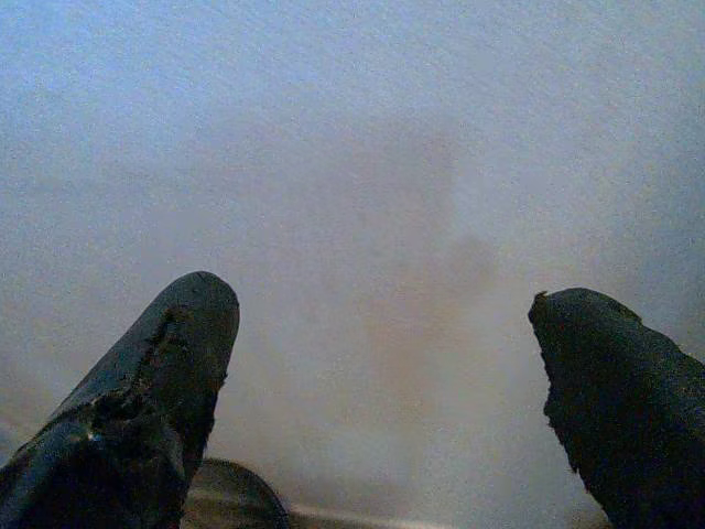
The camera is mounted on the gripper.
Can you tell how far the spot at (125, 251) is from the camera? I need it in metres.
0.295 metres.
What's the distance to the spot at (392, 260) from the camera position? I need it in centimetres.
26.0 centimetres.
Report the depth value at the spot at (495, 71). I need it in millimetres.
190 millimetres.
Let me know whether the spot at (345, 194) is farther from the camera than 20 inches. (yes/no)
No.
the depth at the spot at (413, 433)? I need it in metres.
0.421 metres.
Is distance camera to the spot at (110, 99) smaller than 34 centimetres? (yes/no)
Yes.
